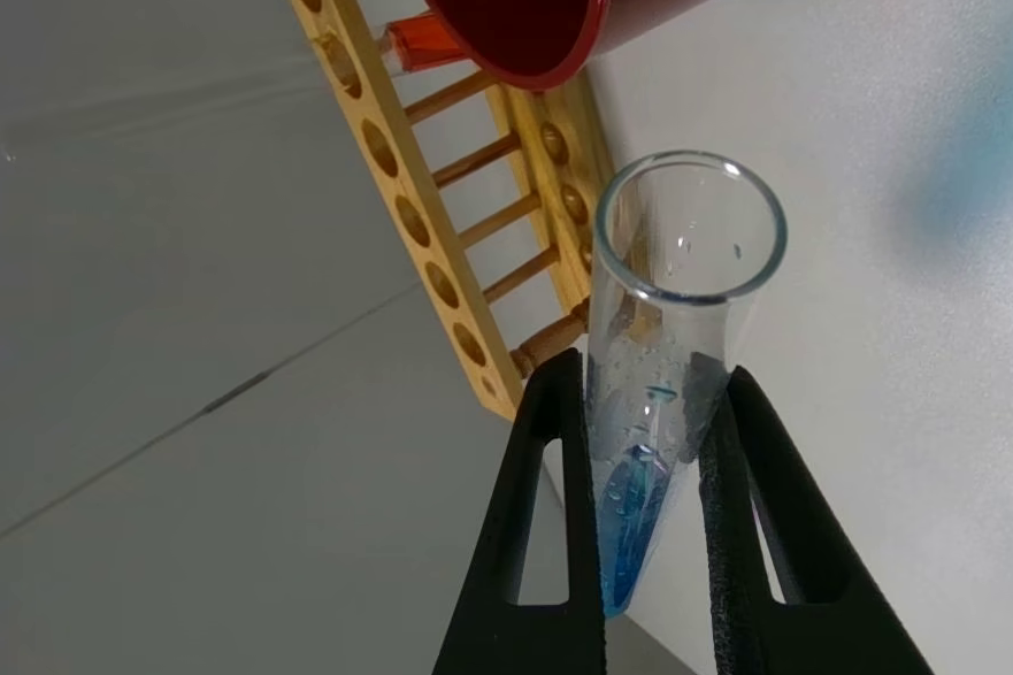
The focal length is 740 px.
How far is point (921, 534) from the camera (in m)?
0.30
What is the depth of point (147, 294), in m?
0.44
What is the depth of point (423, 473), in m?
0.59
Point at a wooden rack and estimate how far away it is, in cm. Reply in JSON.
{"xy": [547, 123], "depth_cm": 31.7}
